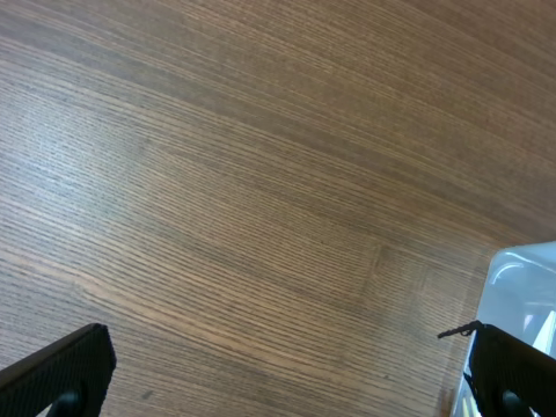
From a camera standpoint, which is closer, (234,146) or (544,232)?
(234,146)

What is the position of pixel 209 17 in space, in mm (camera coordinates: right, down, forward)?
(-47, -130, 258)

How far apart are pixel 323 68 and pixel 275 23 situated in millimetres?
47

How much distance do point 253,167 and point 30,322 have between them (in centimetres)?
15.4

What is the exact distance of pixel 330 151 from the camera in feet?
0.843

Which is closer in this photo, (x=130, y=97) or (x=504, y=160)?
(x=130, y=97)

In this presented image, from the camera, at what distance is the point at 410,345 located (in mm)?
244

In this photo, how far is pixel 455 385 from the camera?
245mm

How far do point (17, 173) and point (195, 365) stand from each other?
151 millimetres

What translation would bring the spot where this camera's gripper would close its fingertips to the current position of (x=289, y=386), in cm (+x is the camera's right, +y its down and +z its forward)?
(0.4, 7.4, 13.2)

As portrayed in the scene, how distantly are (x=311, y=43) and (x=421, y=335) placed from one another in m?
0.216

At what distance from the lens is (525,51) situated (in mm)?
301

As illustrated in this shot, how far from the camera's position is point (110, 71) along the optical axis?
24.1 cm

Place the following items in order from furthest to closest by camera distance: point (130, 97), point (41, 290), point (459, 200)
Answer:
1. point (459, 200)
2. point (130, 97)
3. point (41, 290)

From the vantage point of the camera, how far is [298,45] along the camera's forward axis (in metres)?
0.266

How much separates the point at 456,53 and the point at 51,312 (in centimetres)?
33.0

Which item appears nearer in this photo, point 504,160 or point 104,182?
point 104,182

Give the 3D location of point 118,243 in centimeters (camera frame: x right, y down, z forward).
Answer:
(-9.4, 2.1, 22.5)

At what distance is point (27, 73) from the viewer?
23.2cm

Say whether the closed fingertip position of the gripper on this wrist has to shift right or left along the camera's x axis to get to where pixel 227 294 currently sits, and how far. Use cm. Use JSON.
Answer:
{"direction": "left", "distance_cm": 3.4}

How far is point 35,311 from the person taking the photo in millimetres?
212

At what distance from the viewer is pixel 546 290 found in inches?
10.49

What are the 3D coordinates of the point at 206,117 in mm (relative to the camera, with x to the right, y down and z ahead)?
(-46, -59, 246)

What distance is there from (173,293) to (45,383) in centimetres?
15.4

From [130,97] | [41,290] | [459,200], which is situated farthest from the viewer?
[459,200]

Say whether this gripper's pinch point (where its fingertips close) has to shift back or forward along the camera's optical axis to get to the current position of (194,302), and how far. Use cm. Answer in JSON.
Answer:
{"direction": "forward", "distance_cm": 13.1}

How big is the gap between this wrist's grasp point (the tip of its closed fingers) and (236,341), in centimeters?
14.2
